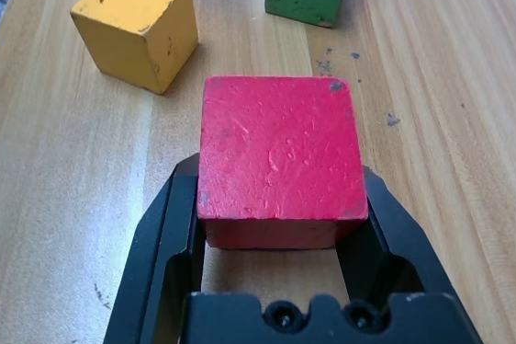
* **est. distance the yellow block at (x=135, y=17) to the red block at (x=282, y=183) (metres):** 0.10
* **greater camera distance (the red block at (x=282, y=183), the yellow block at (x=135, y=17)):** yellow block
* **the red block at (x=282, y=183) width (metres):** 0.04
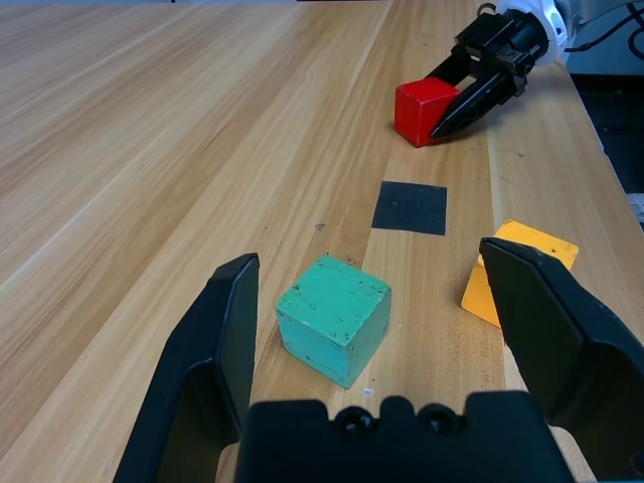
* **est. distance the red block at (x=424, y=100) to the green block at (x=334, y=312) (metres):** 0.22
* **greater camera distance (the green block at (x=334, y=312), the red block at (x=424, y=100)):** red block
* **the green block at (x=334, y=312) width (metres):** 0.05
